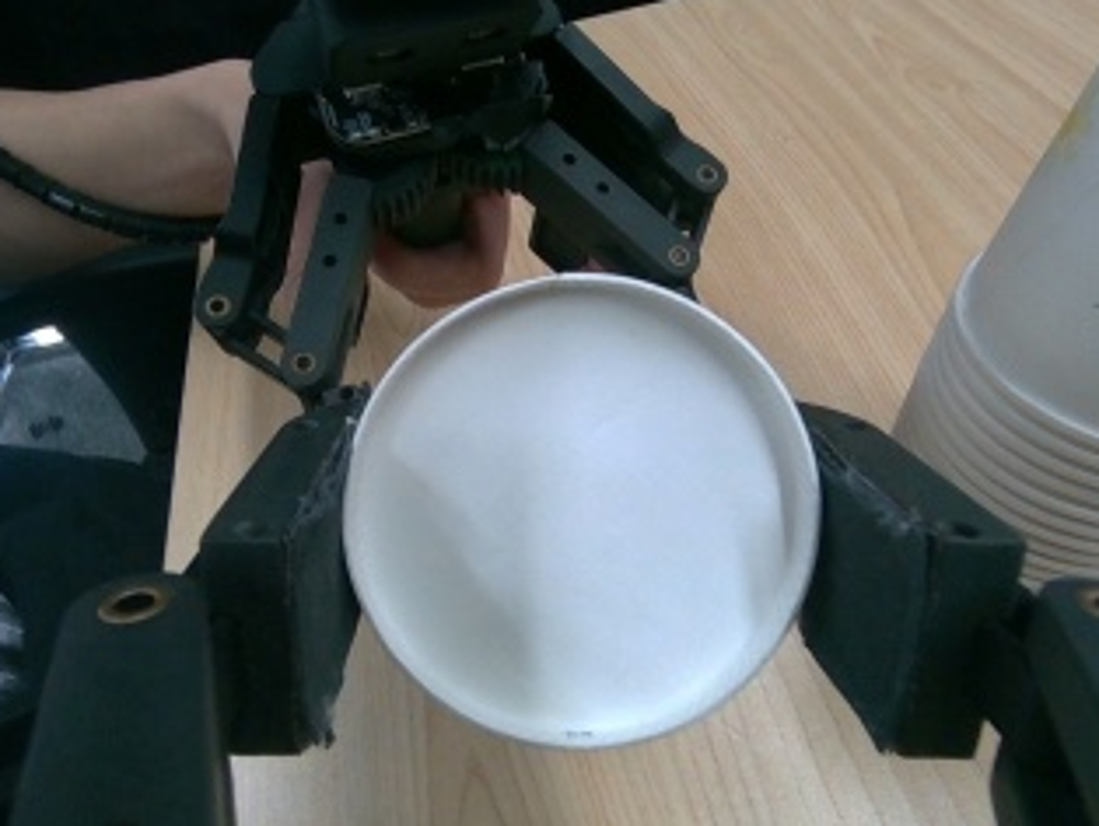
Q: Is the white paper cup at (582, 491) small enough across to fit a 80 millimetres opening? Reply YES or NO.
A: YES.
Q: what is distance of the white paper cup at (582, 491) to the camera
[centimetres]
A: Around 8.8 centimetres.
